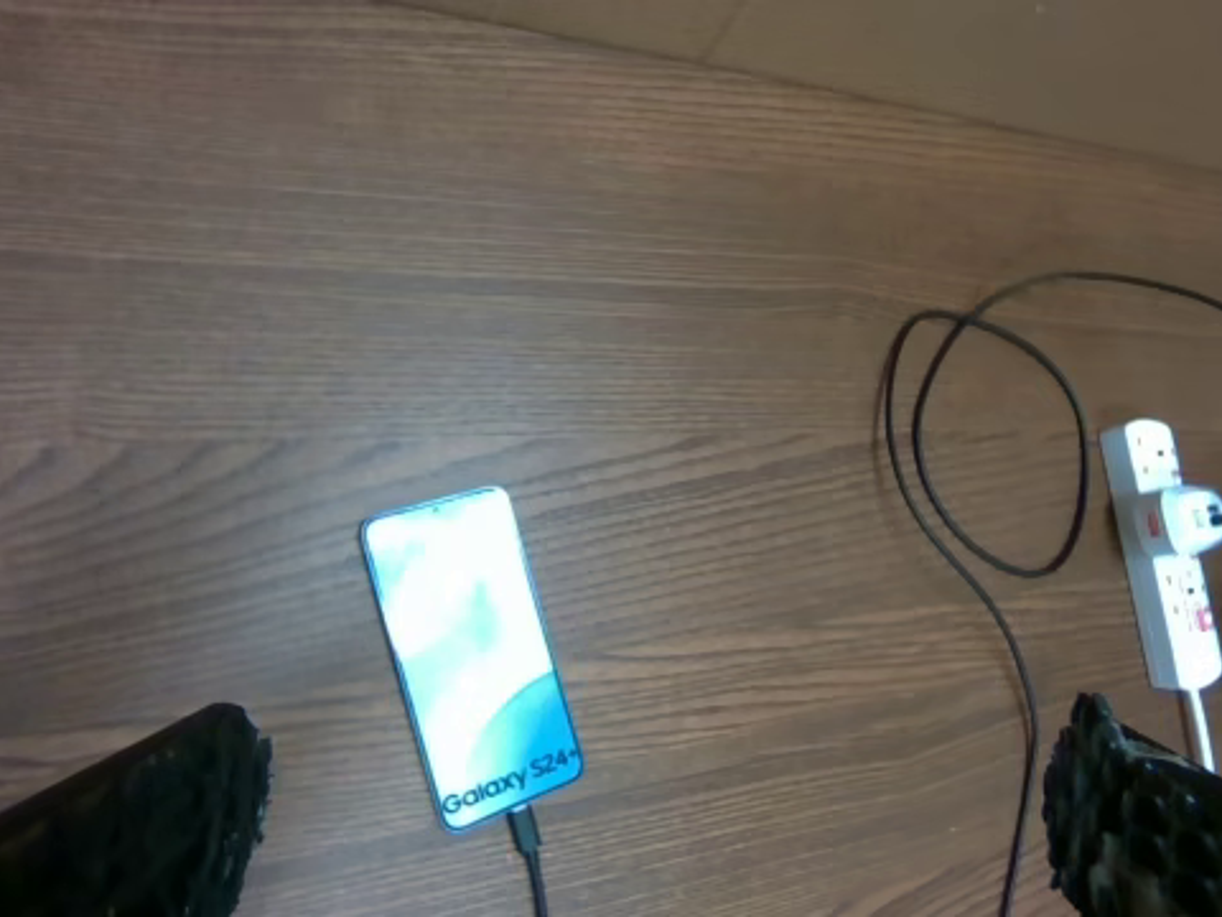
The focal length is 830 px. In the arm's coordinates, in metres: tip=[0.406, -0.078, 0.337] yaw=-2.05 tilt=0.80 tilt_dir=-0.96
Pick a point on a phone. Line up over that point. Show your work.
Phone: at (451, 576)
Spot straight below the gripper: (354, 674)
Gap right in the image ≈ 0.042 m
Gap up in the image ≈ 0.048 m
Image right, in the arm's axes = (cos(yaw), sin(yaw)) = (cos(-2.05), sin(-2.05)) = (-0.461, -0.887)
Image up, in the arm's axes = (-sin(yaw), cos(yaw)) = (0.887, -0.461)
Move = gap right × image right + gap up × image up = 0.042 × (-0.461, -0.887) + 0.048 × (0.887, -0.461) = (0.023, -0.059) m
Target = tip + move = (0.406, -0.078) + (0.023, -0.059) = (0.429, -0.137) m
Length of the move = √(0.023² + (-0.059)²) = 0.063 m
Lined up before the move (within 0.02 m)? 0.063 ≥ 0.02, so no
